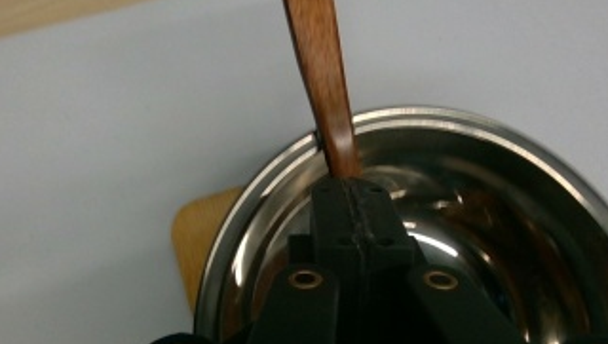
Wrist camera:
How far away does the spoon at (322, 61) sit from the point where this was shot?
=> about 10.1 cm
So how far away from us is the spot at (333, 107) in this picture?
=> about 10.5 cm
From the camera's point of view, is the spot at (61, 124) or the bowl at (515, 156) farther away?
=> the spot at (61, 124)
